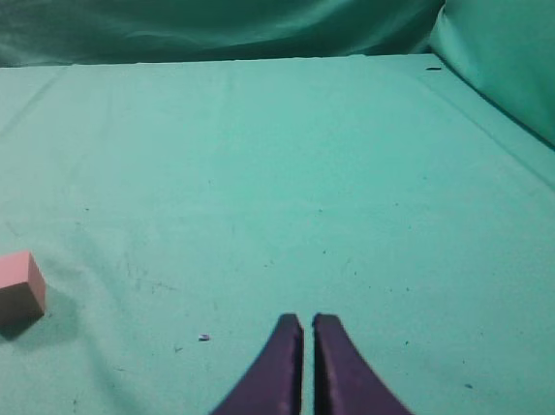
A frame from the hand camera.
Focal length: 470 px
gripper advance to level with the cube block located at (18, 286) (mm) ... 148
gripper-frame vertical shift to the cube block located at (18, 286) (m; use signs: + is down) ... 0.084
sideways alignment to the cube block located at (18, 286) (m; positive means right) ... -0.168
